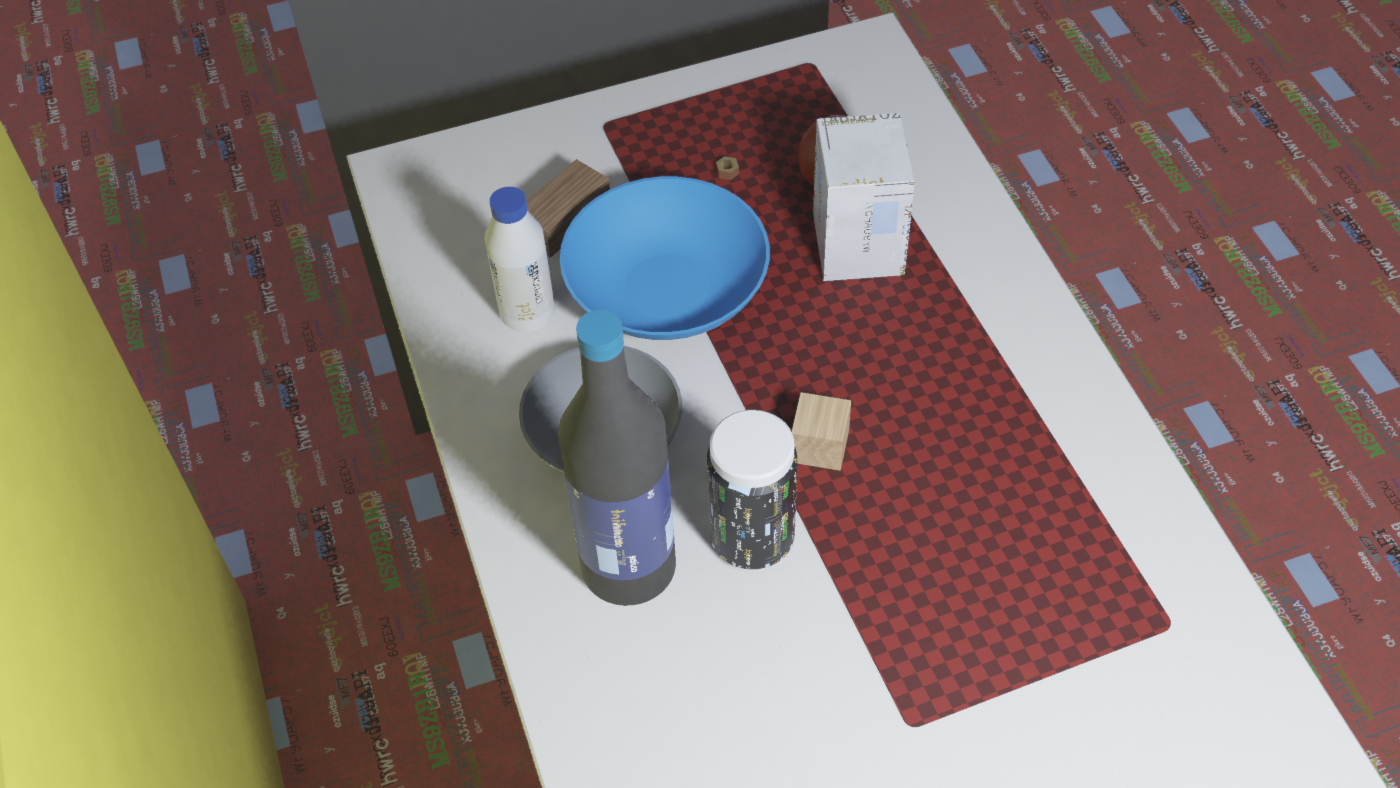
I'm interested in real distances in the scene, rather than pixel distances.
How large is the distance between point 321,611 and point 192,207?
30.38 inches

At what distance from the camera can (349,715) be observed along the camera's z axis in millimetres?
2027

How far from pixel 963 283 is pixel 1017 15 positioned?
1417 mm

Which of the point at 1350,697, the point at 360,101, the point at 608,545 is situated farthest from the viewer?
the point at 1350,697

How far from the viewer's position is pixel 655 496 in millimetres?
1185

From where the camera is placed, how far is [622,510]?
117.7 cm

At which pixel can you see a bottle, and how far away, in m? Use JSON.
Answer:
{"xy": [518, 262], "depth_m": 1.380}

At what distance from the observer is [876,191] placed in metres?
1.386

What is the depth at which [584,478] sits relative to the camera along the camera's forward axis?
1.152 m

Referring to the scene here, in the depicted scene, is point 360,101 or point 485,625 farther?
point 485,625

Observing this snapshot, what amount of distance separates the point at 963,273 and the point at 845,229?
13.0cm

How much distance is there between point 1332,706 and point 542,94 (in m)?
1.083

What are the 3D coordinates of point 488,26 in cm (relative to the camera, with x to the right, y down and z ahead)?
(-22.8, -39.6, 177.1)

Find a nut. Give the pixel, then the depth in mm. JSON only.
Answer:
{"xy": [727, 172], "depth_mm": 1546}

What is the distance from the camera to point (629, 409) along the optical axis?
44.08 inches

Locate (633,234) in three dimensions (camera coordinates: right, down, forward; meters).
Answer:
(-0.061, -0.145, 1.498)

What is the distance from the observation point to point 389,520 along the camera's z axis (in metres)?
2.194

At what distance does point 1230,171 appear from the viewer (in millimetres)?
2527

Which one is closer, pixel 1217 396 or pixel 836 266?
pixel 836 266
